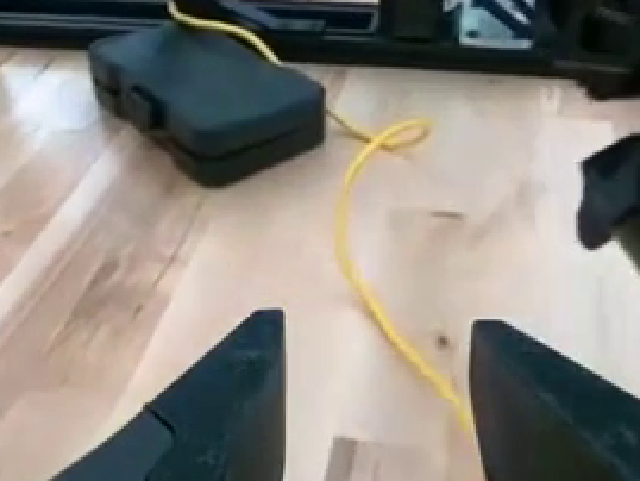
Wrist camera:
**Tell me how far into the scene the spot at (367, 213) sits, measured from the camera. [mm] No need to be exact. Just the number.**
418

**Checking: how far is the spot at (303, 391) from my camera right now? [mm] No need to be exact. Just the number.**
321

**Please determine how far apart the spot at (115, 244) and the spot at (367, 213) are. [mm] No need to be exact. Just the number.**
135

